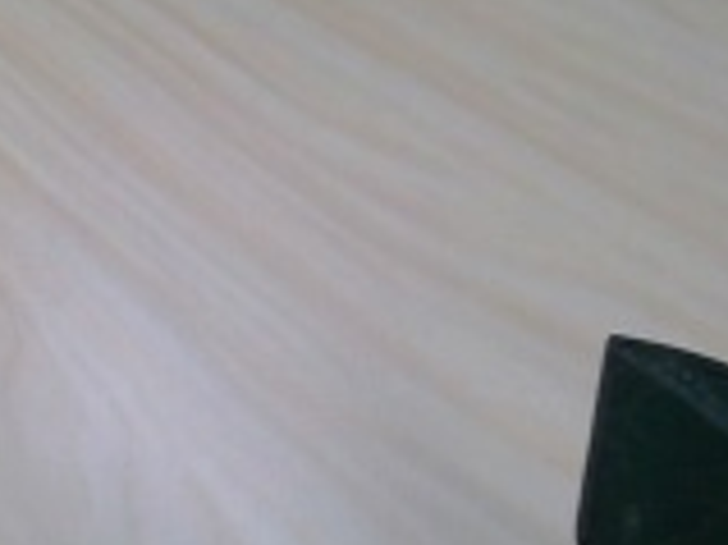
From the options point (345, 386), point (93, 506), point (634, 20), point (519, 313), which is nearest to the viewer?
point (93, 506)

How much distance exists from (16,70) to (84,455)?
139 millimetres

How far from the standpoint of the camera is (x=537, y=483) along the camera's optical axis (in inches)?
8.84

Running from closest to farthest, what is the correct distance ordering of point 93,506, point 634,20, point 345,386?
point 93,506, point 345,386, point 634,20

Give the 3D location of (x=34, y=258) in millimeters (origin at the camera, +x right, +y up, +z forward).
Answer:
(-84, 4, 245)

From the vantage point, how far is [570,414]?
0.238m

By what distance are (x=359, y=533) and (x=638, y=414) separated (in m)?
0.123

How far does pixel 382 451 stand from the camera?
0.224 metres

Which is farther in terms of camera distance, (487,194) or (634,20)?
(634,20)

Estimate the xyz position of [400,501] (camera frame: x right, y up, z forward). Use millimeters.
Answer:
(7, -49, 216)

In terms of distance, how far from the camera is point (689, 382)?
3.69 inches

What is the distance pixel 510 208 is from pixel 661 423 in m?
0.189

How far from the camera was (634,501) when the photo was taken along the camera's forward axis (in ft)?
0.317

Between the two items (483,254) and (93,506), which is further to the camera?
(483,254)

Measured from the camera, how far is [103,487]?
206 millimetres

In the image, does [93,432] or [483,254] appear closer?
[93,432]

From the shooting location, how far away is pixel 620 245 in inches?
10.89

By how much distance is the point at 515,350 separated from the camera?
9.75 inches

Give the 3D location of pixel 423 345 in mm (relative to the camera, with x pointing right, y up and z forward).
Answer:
(13, -18, 245)

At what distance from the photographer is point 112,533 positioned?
0.199 meters

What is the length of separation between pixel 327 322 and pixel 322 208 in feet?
0.128

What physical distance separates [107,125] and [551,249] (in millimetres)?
126

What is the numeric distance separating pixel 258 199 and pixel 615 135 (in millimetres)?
105
